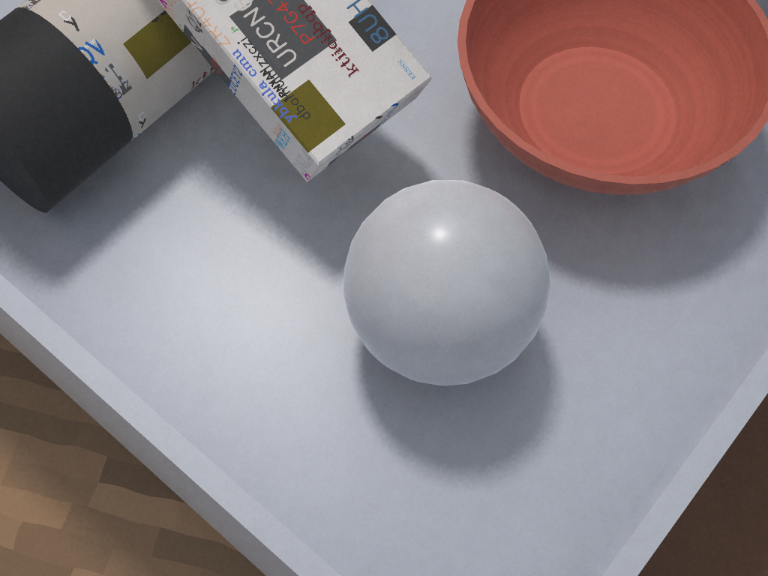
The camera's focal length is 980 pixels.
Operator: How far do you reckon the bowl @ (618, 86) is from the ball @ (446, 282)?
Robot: Approx. 6.0 inches.
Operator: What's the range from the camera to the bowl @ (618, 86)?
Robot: Approx. 15.5 inches.
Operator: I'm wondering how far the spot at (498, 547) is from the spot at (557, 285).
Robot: Approx. 3.8 inches.
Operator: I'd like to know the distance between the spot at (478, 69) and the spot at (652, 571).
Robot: Approx. 7.4 inches.
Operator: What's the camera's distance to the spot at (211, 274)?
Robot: Approx. 14.1 inches.
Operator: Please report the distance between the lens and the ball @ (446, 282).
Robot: Approx. 11.3 inches.
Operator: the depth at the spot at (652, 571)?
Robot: Approx. 12.4 inches.
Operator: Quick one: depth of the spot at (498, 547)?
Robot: Approx. 12.4 inches.
